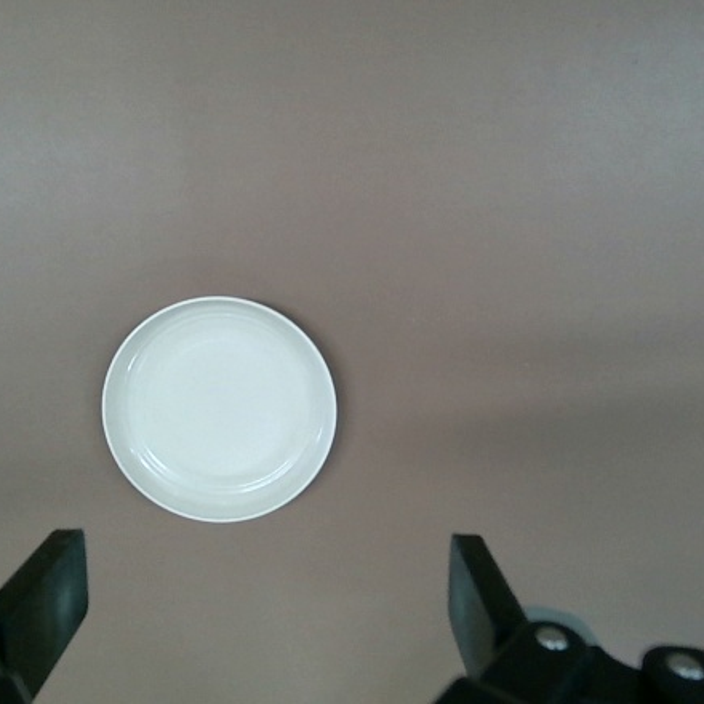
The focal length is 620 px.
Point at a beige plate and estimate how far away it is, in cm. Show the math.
Position in the image: (220, 410)
Opposite edges: (101, 409), (336, 409)
Apparent size = 336 - 101 = 235 px
Real size ≈ 20.0 cm
Depth = focal length × real size / apparent size = 620 × 20.0 / 235 = 52.8 cm
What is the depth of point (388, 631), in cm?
57.8
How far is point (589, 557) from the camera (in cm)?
56.7
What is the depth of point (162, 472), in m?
0.547
